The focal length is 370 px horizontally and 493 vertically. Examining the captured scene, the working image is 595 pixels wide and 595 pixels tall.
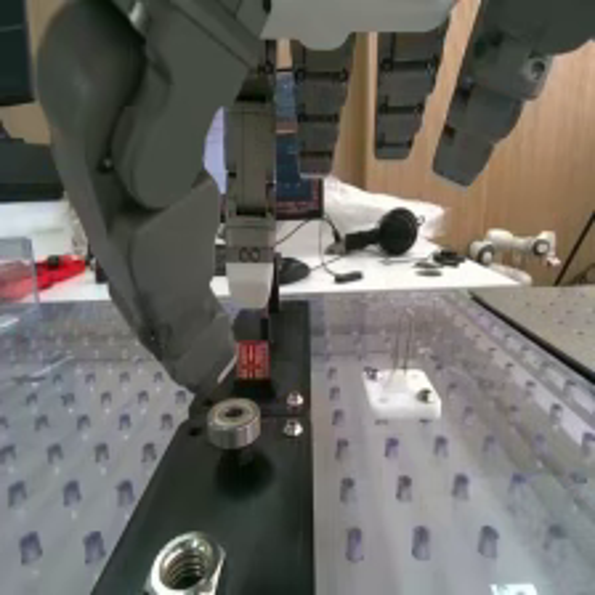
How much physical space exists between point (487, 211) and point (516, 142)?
1.321 ft

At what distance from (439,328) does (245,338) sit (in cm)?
16.9

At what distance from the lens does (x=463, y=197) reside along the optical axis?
2487 millimetres

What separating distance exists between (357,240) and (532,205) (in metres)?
2.20

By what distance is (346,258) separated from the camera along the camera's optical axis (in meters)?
0.98

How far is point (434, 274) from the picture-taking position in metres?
0.79

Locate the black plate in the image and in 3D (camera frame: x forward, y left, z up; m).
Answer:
(277, 524), at (0.131, 0.009, -0.062)

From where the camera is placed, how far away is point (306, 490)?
14.6cm

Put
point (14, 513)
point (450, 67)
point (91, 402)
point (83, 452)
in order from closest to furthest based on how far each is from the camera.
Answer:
point (14, 513) → point (83, 452) → point (91, 402) → point (450, 67)

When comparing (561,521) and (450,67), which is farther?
(450,67)

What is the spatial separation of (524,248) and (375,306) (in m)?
2.46

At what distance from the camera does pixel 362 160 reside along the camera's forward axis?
2534 mm

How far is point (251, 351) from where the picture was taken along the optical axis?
21.7 cm

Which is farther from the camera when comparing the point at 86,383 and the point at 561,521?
the point at 86,383

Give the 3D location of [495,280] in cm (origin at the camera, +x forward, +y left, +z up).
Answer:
(74.6, -40.0, 2.5)

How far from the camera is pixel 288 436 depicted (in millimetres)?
176

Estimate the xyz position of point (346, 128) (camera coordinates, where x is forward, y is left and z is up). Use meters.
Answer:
(2.605, -0.325, 0.904)

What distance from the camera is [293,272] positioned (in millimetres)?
774
